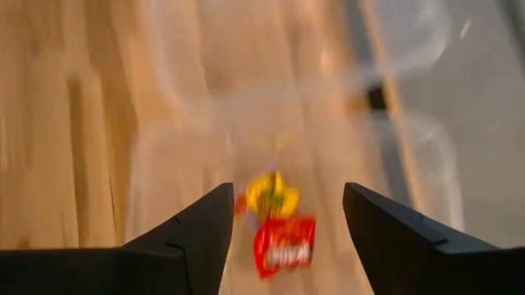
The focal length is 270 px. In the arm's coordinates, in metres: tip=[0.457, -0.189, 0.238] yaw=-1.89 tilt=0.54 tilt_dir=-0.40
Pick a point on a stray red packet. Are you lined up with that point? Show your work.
Stray red packet: at (283, 247)
Where the gripper would land: (267, 196)
Error right in the picture: about 0.021 m
Error up in the picture: about -0.063 m
Picture right, in the arm's axes = (cos(yaw), sin(yaw)) = (cos(-1.89), sin(-1.89)) = (-0.314, -0.949)
Picture up, in the arm's axes = (-sin(yaw), cos(yaw)) = (0.949, -0.314)
Move = error right * picture right + error up * picture up = 0.021 * (-0.314, -0.949) + (-0.063) * (0.949, -0.314) = (-0.066, 0.000) m
Target = tip + move = (0.457, -0.189) + (-0.066, 0.000) = (0.391, -0.189) m
Length of the move = sqrt((-0.066)^2 + 0.000^2) = 0.066 m
Lined up (within 0.02 m)? 0.066 >= 0.02, so no
